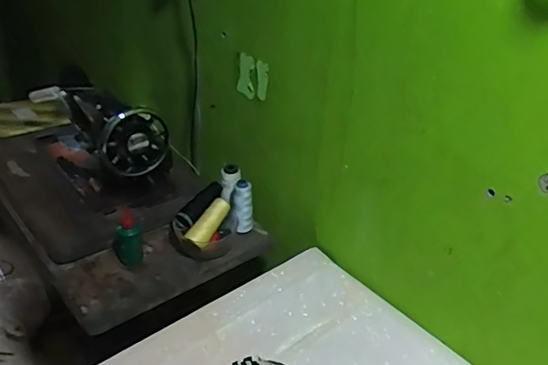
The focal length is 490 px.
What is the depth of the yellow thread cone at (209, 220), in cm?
95.5
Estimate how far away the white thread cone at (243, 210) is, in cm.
98.1
